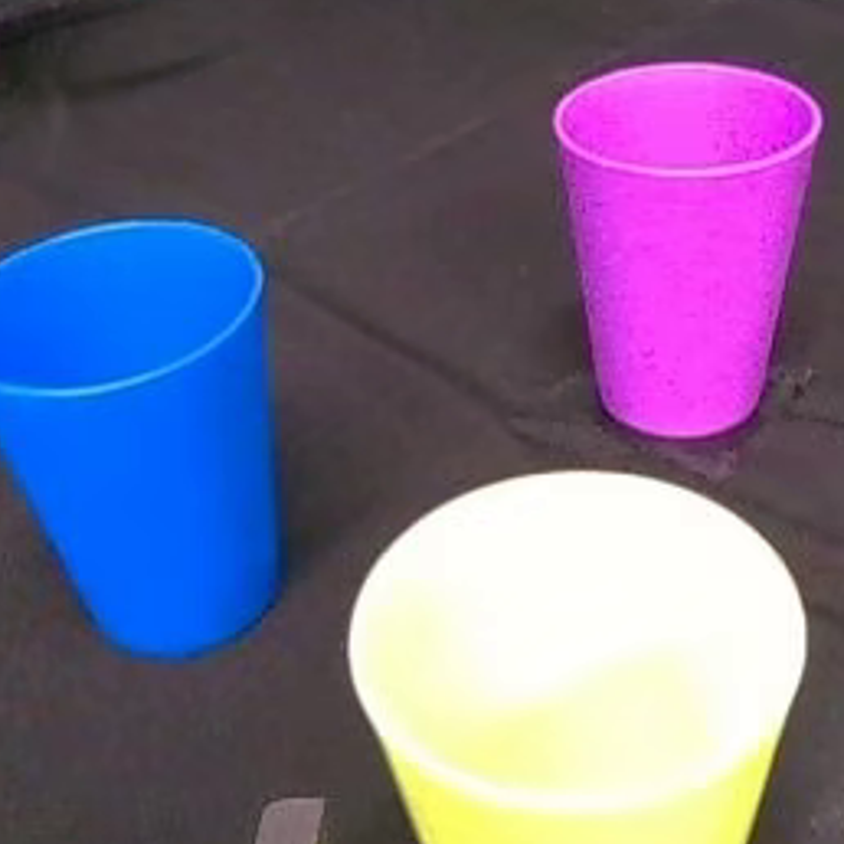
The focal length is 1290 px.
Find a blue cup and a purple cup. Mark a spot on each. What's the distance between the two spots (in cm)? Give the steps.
Blue cup: at (99, 348), depth ≈ 29.0 cm
Purple cup: at (688, 289), depth ≈ 30.6 cm
Offset in the image plane ≈ 13.6 cm
Depth offset = 30.6 − 29.0 = 1.6 cm
Distance = √(offset in the image plane² + depth offset²) = √(13.6² + 1.6²) = 13.7 cm
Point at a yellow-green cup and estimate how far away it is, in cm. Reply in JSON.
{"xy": [574, 636], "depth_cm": 20.9}
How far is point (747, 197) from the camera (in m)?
0.290
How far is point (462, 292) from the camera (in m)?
0.405
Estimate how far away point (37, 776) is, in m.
0.265
